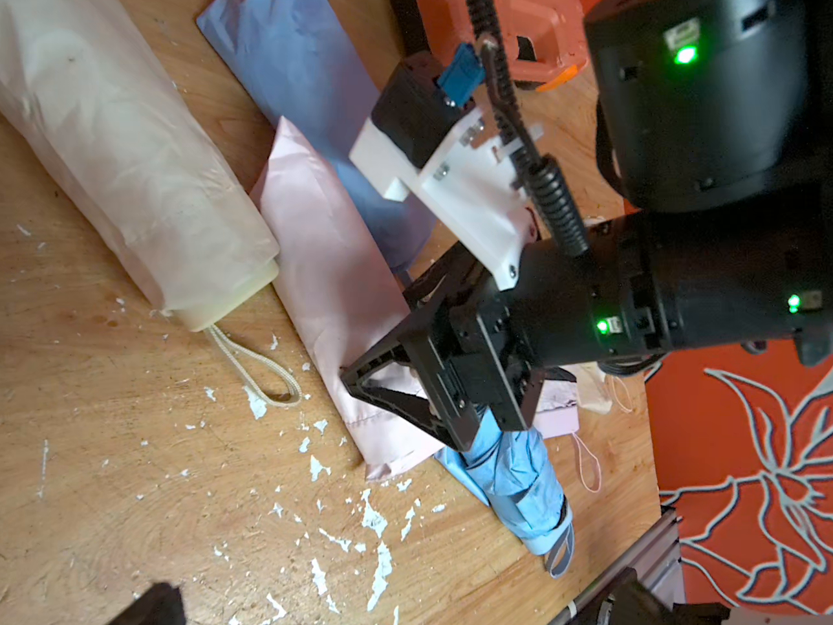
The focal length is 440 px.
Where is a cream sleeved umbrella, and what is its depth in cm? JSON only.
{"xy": [105, 137], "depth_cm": 15.9}
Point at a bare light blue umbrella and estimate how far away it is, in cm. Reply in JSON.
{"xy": [513, 478], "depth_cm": 32.0}
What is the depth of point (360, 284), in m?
0.241
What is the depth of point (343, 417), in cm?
26.4
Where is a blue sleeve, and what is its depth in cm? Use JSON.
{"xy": [305, 83], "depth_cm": 23.4}
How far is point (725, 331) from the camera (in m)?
0.146
